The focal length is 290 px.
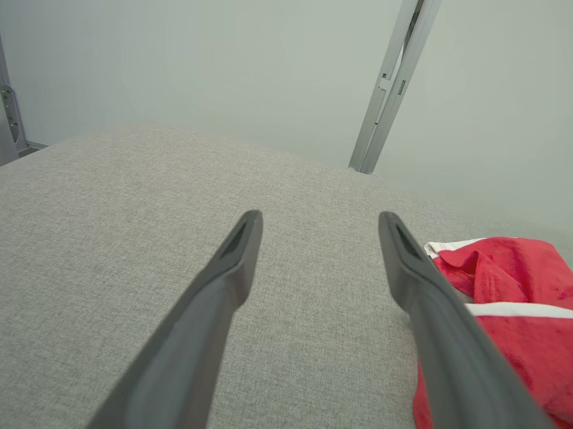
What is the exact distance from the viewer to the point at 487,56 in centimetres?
62.5

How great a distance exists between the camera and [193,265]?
25.4 cm

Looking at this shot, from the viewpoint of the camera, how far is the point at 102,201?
300 millimetres

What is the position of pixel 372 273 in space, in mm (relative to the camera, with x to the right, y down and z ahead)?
(84, 57, 280)

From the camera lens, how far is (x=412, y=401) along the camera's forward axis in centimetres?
19.4

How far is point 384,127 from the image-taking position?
753 mm

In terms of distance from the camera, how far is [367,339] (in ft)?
0.737

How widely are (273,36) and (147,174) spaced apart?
0.514 m

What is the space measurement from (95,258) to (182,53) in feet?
2.178

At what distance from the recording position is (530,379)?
15.4 centimetres

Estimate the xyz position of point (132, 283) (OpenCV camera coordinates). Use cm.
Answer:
(-11.7, 5.3, 23.2)

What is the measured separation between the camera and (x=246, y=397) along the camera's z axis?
0.186 meters

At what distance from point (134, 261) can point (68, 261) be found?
47mm

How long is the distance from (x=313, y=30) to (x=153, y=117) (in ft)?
1.622

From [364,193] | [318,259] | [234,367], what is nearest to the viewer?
[234,367]

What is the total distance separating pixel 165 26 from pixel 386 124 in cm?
60.0

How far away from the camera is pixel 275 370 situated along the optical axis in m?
0.199

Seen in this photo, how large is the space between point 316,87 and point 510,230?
0.538 metres

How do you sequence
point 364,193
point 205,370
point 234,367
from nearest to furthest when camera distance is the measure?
point 205,370 → point 234,367 → point 364,193

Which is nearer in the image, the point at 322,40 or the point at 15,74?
the point at 322,40

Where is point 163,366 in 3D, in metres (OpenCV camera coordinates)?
(-0.024, 0.030, 0.060)

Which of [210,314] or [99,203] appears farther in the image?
[99,203]

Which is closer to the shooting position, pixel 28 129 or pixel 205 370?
pixel 205 370
